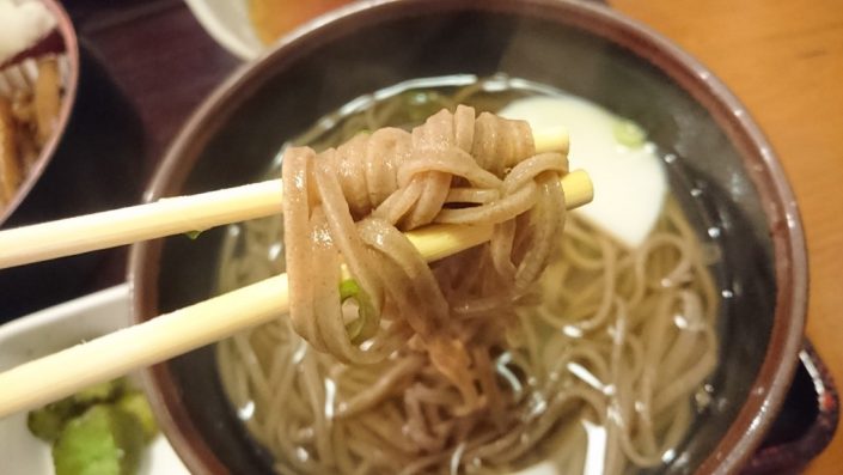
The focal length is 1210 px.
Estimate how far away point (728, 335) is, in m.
0.243
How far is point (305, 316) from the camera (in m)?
0.188
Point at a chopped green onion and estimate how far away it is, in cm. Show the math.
Location: (364, 312)
Opposite edges: (350, 279), (366, 339)
Size in the image = sqrt((366 - 350)**2 + (339 - 279)**2) = 62 px
Actual size ~ 1.0 cm
Depth = focal length * actual size / size in the image = 1210 * 1.0 / 62 = 19.5 cm
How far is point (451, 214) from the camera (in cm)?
19.5
